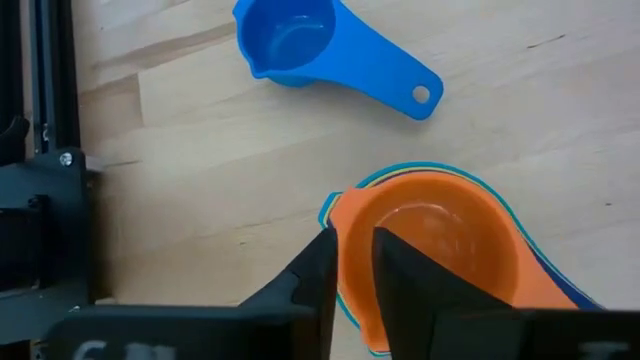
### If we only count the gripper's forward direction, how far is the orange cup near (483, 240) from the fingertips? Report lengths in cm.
1.9 centimeters from the fingertips.

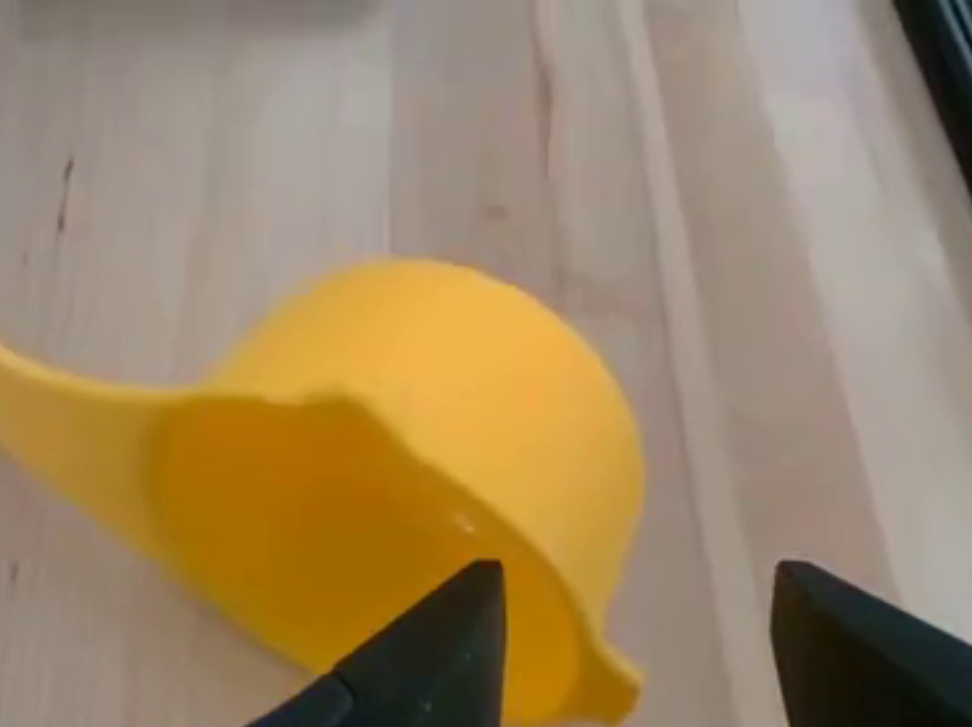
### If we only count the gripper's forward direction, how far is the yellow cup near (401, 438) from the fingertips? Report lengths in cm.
1.6 centimeters from the fingertips.

